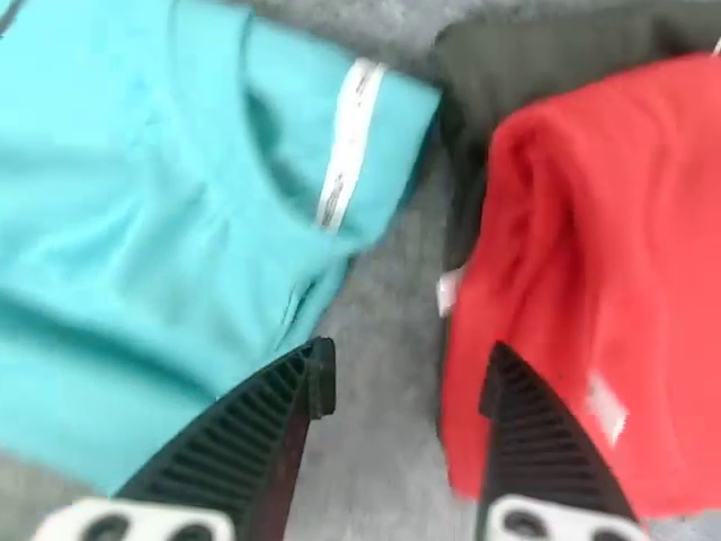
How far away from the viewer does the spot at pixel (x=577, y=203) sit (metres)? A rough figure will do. approx. 0.12 m
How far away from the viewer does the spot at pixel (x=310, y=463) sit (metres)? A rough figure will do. approx. 0.23 m
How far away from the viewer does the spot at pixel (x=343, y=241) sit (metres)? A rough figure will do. approx. 0.18 m
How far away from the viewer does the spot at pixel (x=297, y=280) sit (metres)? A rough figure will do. approx. 0.20 m
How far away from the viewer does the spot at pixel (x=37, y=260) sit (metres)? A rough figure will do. approx. 0.19 m
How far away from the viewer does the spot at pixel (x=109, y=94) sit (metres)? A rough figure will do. approx. 0.17 m
